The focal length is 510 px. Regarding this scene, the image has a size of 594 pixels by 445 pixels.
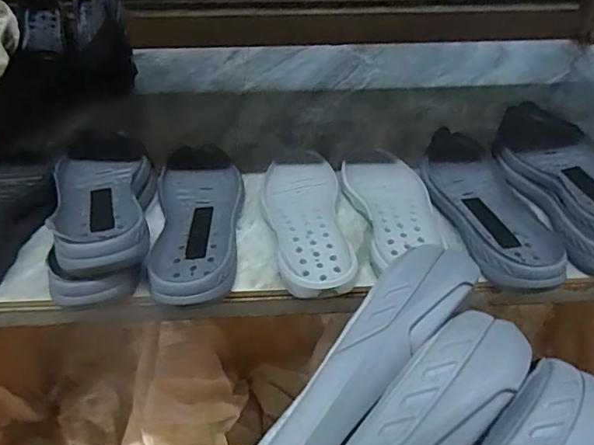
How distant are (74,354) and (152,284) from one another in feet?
2.852

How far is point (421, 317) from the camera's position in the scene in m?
0.247

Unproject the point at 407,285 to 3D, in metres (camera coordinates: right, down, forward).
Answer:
(0.057, 0.032, 0.259)

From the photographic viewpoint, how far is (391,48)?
1162 millimetres

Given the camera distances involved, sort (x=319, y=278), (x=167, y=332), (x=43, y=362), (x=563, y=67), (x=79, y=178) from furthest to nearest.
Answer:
(x=43, y=362) → (x=563, y=67) → (x=167, y=332) → (x=79, y=178) → (x=319, y=278)

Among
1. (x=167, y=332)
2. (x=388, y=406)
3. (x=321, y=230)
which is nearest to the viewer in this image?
(x=388, y=406)

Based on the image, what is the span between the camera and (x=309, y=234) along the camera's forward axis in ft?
1.988

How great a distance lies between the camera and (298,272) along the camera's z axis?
55.4 cm

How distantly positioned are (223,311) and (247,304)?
0.093ft

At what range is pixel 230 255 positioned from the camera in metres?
0.568

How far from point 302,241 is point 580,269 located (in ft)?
1.027

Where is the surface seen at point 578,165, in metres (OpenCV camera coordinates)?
(0.384, -0.079, 0.689)

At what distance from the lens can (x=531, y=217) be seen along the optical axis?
617mm

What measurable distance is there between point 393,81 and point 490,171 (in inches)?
14.76

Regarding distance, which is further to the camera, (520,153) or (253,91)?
(253,91)

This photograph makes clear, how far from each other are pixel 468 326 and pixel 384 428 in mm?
62

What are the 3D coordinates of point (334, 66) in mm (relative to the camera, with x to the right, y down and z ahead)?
(82, -339, 1107)

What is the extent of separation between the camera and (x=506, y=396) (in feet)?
0.688

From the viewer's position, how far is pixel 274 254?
23.87 inches

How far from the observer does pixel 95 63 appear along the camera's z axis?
38.77 inches

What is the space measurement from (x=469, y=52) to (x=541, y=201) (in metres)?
0.621

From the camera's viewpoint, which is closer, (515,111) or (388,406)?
(388,406)

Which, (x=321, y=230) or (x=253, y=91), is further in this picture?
(x=253, y=91)
